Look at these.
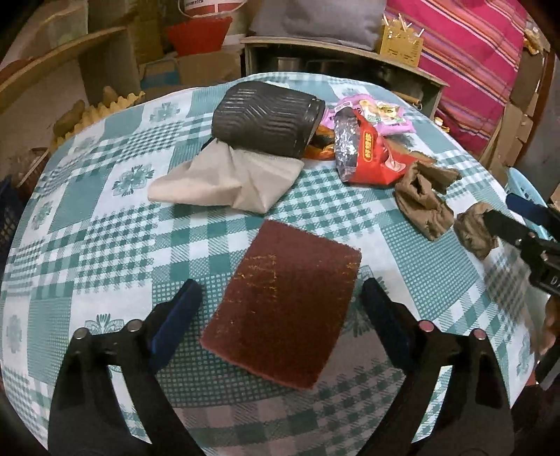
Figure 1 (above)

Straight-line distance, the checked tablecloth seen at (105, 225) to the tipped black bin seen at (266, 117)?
159 millimetres
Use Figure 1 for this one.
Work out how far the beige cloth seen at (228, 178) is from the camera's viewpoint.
128 millimetres
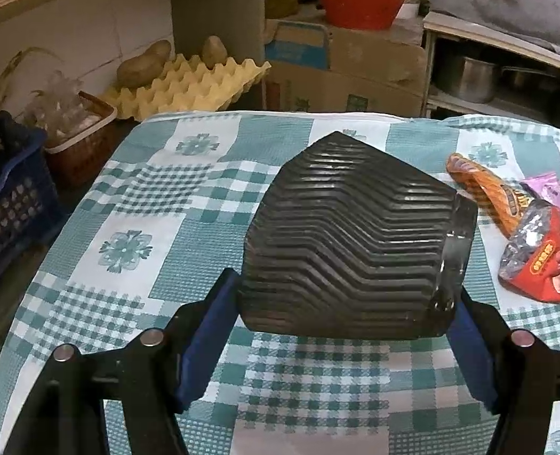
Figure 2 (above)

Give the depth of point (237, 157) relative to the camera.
320 millimetres
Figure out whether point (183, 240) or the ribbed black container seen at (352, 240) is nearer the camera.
The ribbed black container seen at (352, 240)
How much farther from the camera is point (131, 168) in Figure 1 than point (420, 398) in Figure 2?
31 millimetres
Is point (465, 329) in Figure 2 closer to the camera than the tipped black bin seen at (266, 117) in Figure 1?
Yes
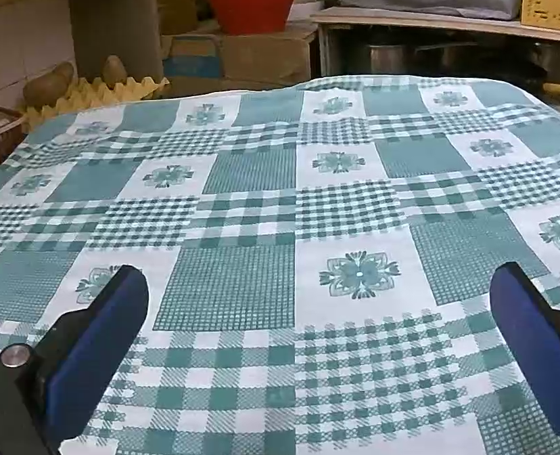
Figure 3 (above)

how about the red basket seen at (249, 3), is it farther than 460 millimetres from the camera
Yes
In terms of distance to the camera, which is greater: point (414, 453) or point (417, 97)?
Point (417, 97)
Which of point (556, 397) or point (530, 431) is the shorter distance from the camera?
Point (556, 397)
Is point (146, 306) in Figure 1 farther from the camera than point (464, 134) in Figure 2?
No
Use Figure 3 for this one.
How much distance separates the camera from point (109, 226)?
319 millimetres
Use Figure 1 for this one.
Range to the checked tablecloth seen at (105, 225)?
140 millimetres
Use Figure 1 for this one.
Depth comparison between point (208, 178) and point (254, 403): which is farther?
Point (208, 178)
